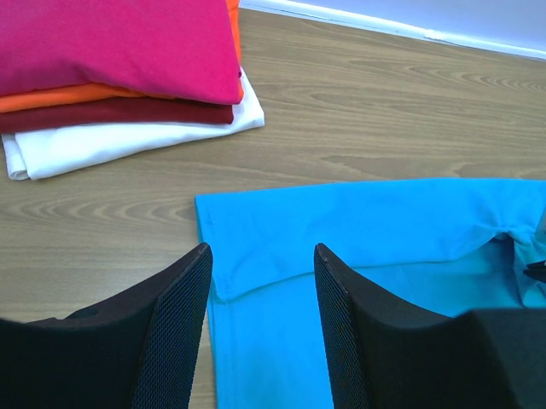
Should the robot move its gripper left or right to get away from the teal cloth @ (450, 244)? left
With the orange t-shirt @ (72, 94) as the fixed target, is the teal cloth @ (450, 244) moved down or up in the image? up
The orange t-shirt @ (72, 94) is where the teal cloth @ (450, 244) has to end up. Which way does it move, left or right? left
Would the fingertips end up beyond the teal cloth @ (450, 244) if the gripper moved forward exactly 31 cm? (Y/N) Y.
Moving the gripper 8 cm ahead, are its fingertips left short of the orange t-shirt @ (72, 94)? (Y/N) Y.
